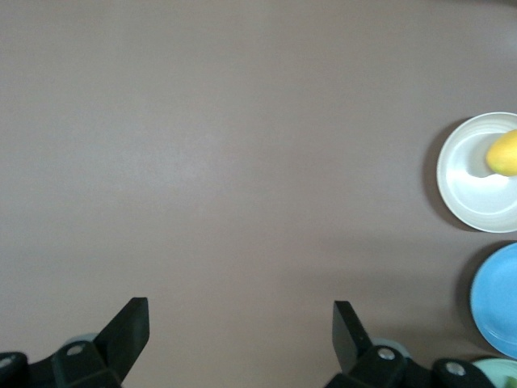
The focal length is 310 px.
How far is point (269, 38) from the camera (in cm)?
53.3
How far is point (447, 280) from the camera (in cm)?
53.1
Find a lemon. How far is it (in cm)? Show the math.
Pixel: (505, 153)
Opposite edges: (500, 136), (500, 174)
Span in the image = 174 − 136 = 38 px
Actual span ≈ 6.0 cm
Distance from the camera = focal length × actual span / span in the image = 310 × 6.0 / 38 = 48.9 cm
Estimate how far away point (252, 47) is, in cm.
53.3
